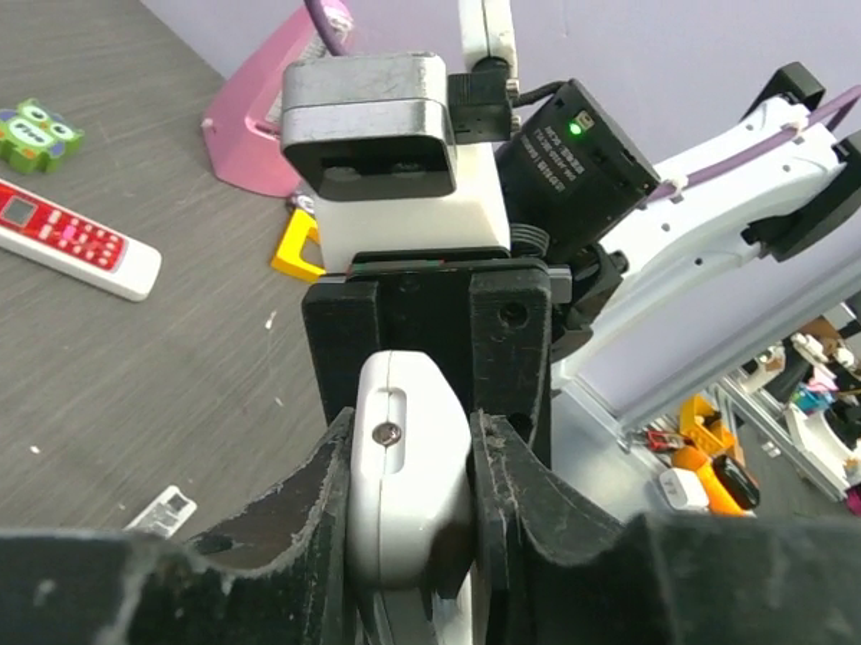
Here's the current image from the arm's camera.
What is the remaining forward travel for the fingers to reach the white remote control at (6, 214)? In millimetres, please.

Estimated 277mm.

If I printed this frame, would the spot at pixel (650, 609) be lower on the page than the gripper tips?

Yes.

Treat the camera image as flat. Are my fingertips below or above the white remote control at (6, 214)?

The fingertips appear below the white remote control at (6, 214) in the camera image.

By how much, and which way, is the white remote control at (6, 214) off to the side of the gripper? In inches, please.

Looks like 12.0in left.

